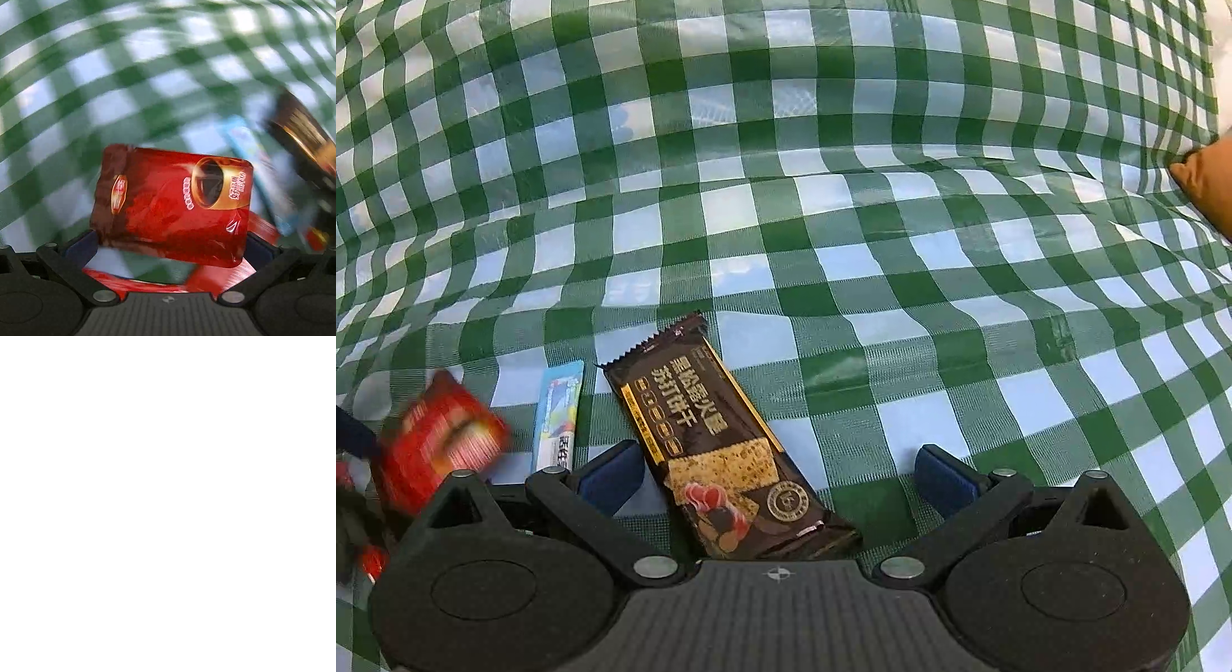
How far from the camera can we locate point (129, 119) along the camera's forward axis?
164 mm

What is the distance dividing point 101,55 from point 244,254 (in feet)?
0.654

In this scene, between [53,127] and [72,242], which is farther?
[53,127]

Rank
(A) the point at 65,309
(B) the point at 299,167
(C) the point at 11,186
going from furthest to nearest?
(B) the point at 299,167, (C) the point at 11,186, (A) the point at 65,309

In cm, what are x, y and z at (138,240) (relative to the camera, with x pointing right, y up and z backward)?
(-1.8, -4.4, -12.7)

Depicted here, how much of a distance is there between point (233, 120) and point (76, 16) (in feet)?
0.625

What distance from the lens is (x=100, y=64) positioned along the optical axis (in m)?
0.175

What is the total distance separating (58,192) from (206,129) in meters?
0.124

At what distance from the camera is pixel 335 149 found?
16.6cm

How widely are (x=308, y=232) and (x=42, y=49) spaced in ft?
0.993

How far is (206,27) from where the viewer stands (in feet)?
0.634

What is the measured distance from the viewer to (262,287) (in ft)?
0.196

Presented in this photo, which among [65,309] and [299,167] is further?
[299,167]

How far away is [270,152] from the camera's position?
16.9 centimetres

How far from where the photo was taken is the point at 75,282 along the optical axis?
0.205 feet

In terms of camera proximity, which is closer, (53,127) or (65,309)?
(65,309)

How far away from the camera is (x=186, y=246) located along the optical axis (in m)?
0.123

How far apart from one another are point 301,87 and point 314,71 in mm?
44

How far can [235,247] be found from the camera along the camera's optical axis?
4.73 inches

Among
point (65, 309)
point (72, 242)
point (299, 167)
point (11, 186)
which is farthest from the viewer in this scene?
point (299, 167)

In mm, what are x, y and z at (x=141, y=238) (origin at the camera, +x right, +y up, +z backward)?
(-16, -42, -127)

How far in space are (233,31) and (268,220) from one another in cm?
19.6

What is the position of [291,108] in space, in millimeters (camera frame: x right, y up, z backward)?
(110, 55, -168)
